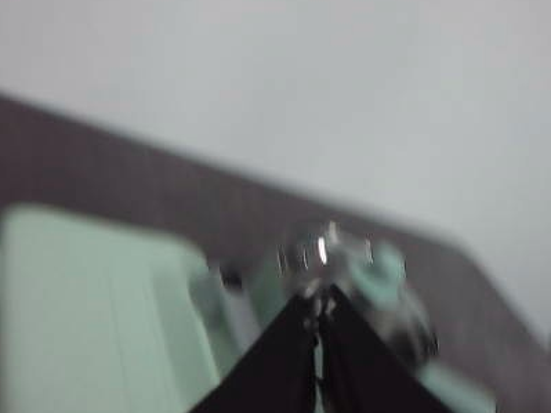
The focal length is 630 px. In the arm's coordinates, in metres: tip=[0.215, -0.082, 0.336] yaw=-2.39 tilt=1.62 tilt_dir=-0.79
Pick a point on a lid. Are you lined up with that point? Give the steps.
Lid: at (329, 254)
Going straight down, the gripper lands: below the picture
Error right in the picture ≈ 0.104 m
Error up in the picture ≈ 0.395 m
Picture right, in the arm's axes = (cos(yaw), sin(yaw)) = (cos(-2.39), sin(-2.39)) = (-0.731, -0.683)
Picture up, in the arm's axes = (-sin(yaw), cos(yaw)) = (0.683, -0.731)
Move = error right × picture right + error up × picture up = 0.104 × (-0.731, -0.683) + 0.395 × (0.683, -0.731) = (0.194, -0.360) m
Target = tip + move = (0.215, -0.082) + (0.194, -0.360) = (0.409, -0.442) m
Distance to move = √(0.194² + (-0.360)²) = 0.409 m
Lined up (within 0.02 m)? 0.409 ≥ 0.02, so no
